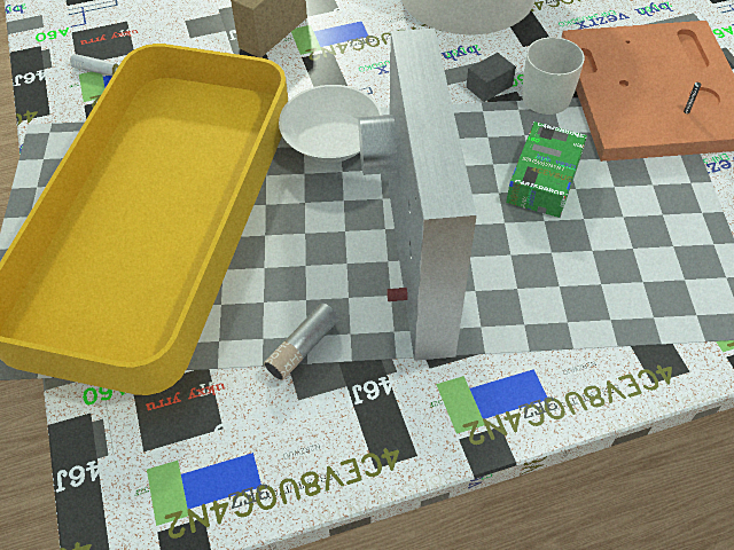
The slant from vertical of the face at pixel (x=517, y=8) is 10 deg.
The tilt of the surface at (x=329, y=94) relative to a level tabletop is 56 deg.
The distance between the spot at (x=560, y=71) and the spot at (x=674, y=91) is 11 centimetres.
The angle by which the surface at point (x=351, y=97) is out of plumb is 35 deg.
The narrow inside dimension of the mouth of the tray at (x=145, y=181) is 16 centimetres.
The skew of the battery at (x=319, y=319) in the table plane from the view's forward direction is 39 deg.
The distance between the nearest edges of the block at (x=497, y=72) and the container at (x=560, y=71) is 1 centimetre.
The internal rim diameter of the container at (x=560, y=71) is 5 centimetres.
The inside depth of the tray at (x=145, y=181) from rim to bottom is 4 centimetres.
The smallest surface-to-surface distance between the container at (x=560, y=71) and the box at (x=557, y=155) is 4 centimetres.
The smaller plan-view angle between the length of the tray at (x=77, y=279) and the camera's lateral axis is 77 deg.
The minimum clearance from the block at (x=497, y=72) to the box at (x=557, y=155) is 7 centimetres.
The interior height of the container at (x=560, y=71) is 5 centimetres.
